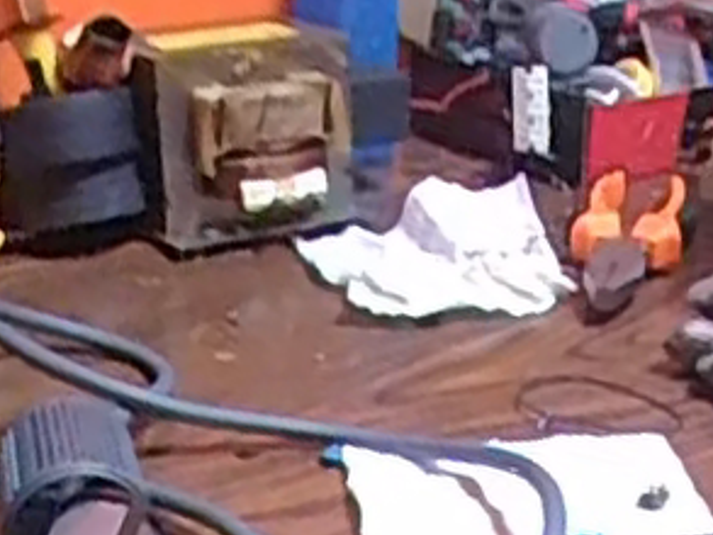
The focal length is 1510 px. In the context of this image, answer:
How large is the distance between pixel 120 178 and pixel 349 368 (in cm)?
14.4

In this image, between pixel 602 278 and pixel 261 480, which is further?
pixel 602 278

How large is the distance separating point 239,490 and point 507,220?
0.220m

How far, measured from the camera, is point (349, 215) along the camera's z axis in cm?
66.4

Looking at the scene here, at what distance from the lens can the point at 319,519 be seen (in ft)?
1.428

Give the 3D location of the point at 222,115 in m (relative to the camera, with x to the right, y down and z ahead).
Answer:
(-0.053, -0.060, 0.602)

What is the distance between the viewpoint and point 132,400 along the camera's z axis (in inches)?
18.09

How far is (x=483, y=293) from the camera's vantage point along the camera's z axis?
58.7 centimetres

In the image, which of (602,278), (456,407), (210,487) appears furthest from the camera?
(602,278)

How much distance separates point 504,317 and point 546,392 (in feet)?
0.203

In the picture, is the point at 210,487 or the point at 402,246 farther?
the point at 402,246

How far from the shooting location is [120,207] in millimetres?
615

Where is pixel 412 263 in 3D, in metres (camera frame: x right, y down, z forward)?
(0.023, -0.001, 0.612)

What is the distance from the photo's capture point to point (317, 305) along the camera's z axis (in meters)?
0.588

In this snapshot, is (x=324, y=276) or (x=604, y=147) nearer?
(x=324, y=276)

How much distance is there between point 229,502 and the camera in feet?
1.464

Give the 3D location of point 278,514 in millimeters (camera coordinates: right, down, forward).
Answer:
(-23, 72, 440)

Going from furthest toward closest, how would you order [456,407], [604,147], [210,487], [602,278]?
[604,147]
[602,278]
[456,407]
[210,487]

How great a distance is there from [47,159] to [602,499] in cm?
27.7

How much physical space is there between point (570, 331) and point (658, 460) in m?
0.105

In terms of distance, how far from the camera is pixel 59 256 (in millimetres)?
614

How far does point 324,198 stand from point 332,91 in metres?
0.045

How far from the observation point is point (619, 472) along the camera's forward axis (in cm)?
46.1
